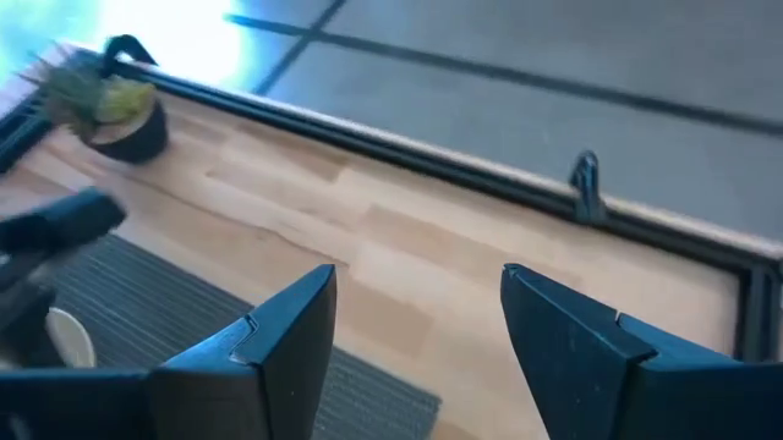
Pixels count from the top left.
Query: Please report the left/right offset of the black frame rail from the gripper. Measure in mm.
Result: right 295
Query: if the hand moves 90 mm straight ahead, does it still fall short of the black frame rail
Yes or no?
Result: Yes
